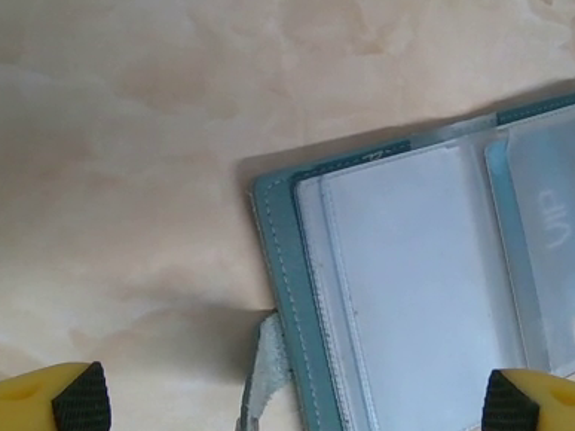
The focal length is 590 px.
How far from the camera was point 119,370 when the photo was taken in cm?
15.7

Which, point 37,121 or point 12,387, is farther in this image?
point 37,121

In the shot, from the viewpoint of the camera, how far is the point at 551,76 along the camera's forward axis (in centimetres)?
22.5

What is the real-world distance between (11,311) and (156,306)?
0.118 feet

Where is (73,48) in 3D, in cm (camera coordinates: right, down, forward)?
(-5.5, -4.3, 14.9)

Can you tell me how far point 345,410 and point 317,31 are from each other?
116 millimetres

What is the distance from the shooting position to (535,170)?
20.6 centimetres

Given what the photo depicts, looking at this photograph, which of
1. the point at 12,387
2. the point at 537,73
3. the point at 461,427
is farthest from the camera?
the point at 537,73

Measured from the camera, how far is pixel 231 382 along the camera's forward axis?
6.71 inches

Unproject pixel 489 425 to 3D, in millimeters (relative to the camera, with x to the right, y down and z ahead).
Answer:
(32, 33, 94)

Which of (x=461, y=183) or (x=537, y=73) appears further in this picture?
(x=537, y=73)

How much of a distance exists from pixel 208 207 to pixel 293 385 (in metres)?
0.060

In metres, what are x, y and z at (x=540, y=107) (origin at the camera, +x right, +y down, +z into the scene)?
(0.093, -0.040, 0.212)

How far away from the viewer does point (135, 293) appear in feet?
0.518

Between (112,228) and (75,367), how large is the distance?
71 mm

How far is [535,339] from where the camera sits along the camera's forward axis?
20.7 centimetres

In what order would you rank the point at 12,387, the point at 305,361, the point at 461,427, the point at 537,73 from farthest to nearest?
the point at 537,73, the point at 461,427, the point at 305,361, the point at 12,387

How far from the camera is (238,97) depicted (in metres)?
0.169

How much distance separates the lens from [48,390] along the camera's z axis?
0.081 meters

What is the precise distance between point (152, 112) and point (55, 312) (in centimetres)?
5.8

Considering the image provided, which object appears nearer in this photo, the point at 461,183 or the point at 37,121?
the point at 37,121

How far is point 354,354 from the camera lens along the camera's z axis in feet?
0.583

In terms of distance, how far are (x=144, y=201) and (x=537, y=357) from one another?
146 mm
